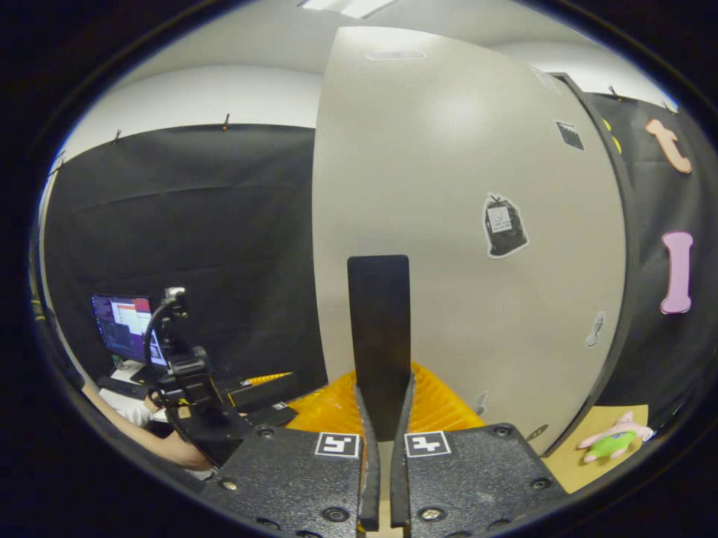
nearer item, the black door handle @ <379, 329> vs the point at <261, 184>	The black door handle @ <379, 329>.
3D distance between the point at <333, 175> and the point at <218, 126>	37.9 inches.
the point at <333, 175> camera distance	6.6 inches.
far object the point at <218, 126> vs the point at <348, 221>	The point at <218, 126>.
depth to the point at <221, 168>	29.4 inches.
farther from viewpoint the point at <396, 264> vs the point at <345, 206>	The point at <345, 206>.
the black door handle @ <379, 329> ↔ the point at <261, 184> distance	36.2 inches.
